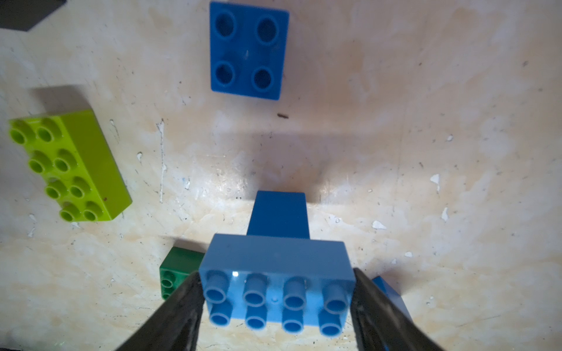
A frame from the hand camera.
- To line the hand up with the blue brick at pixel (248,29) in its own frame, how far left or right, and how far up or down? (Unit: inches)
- left 0.4 in; up 3.9 in
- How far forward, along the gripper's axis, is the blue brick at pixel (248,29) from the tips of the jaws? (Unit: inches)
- 1.2 in
